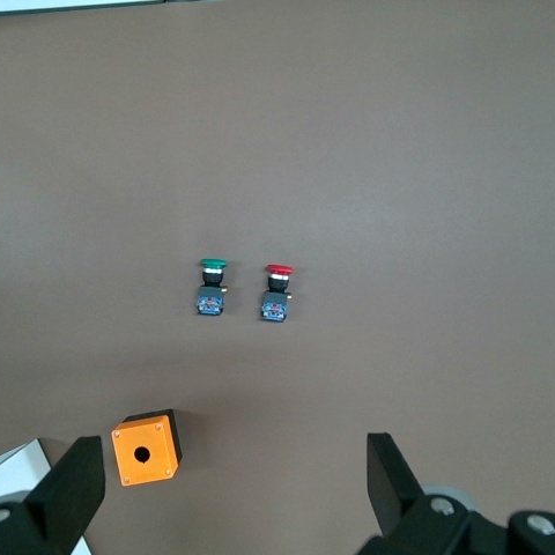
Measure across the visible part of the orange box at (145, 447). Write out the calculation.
True size: about 8.6 cm
Opposite edges: (116, 454), (178, 441)
Apparent size = sqrt((178 - 116)^2 + (454 - 441)^2) = 63 px
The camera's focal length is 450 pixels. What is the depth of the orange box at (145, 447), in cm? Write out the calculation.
Depth = focal length * true size / apparent size = 450 * 8.6 / 63 = 61.4 cm
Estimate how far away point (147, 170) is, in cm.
65.7
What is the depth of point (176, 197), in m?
0.656
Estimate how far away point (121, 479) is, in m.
0.607
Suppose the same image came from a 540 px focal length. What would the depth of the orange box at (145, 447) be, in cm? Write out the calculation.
Depth = focal length * true size / apparent size = 540 * 8.6 / 63 = 73.7 cm
